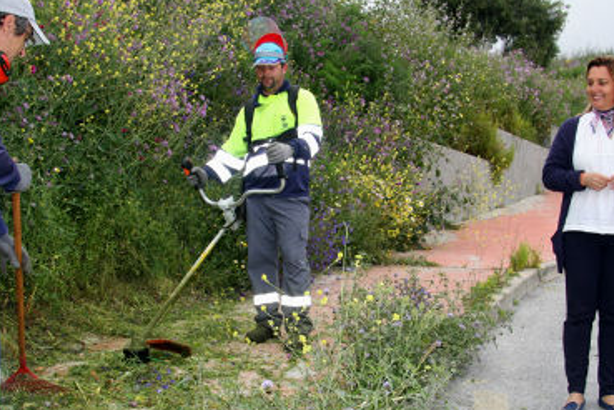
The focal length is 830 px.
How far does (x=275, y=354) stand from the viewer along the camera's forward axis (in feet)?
18.7

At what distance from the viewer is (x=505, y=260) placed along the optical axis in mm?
9696

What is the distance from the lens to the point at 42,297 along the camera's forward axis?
6.18 meters

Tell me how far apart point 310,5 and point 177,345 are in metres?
7.35

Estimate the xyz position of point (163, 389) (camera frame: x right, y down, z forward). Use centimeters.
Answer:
(-84, 108, 483)

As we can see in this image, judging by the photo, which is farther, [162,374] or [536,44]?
[536,44]

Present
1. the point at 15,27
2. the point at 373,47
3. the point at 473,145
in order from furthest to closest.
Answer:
the point at 473,145 > the point at 373,47 > the point at 15,27

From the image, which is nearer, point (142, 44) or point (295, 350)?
point (295, 350)

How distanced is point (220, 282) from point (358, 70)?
16.1ft

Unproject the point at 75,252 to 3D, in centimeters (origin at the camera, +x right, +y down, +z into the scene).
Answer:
(-178, 37, 644)

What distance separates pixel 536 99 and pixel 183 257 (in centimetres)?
1344

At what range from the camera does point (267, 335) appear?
6.04m

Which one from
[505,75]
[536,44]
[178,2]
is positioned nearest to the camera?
[178,2]

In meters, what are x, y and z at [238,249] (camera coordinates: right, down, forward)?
(-0.65, 0.42, 7.94)

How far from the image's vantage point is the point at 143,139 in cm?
765

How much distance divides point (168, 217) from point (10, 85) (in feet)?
5.73

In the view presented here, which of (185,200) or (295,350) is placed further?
(185,200)

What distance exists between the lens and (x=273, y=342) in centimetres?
606

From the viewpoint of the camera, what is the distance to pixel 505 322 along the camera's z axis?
667 centimetres

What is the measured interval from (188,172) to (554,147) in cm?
237

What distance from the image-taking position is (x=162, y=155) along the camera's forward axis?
766 centimetres

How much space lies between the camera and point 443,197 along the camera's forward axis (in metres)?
12.3

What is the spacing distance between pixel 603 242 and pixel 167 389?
2.71 meters
